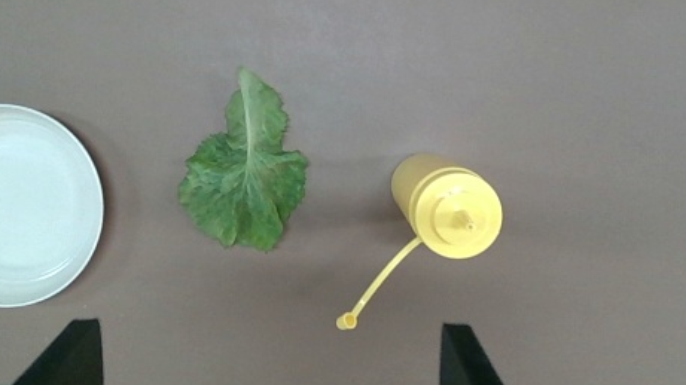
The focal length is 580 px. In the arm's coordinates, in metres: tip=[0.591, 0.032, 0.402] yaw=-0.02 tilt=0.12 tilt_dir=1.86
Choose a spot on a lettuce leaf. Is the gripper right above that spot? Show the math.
Lettuce leaf: pixel (243, 185)
Where the gripper would land: (315, 187)
Error right in the picture ≈ -0.068 m
Error up in the picture ≈ 0.006 m
Picture right, in the arm's axes = (cos(yaw), sin(yaw)) = (cos(-0.02), sin(-0.02)) = (1.000, -0.020)
Picture up, in the arm's axes = (-sin(yaw), cos(yaw)) = (0.020, 1.000)
Move = error right × picture right + error up × picture up = -0.068 × (1.000, -0.020) + 0.006 × (0.020, 1.000) = (-0.068, 0.007) m
New position = tip + move = (0.591, 0.032) + (-0.068, 0.007) = (0.523, 0.039) m
Length of the move = √((-0.068)² + 0.007²) = 0.068 m
Lined up (within 0.02 m)? 0.068 ≥ 0.02, so no
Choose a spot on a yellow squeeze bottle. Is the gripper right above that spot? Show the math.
Yellow squeeze bottle: pixel (451, 207)
Where the gripper would land: (315, 187)
Error right in the picture ≈ 0.098 m
Error up in the picture ≈ 0.004 m
Picture right, in the arm's axes = (cos(yaw), sin(yaw)) = (cos(-0.02), sin(-0.02)) = (1.000, -0.020)
Picture up, in the arm's axes = (-sin(yaw), cos(yaw)) = (0.020, 1.000)
Move = error right × picture right + error up × picture up = 0.098 × (1.000, -0.020) + 0.004 × (0.020, 1.000) = (0.098, 0.002) m
New position = tip + move = (0.591, 0.032) + (0.098, 0.002) = (0.689, 0.034) m
Length of the move = √(0.098² + 0.002²) = 0.098 m
Lined up (within 0.02 m)? 0.098 ≥ 0.02, so no
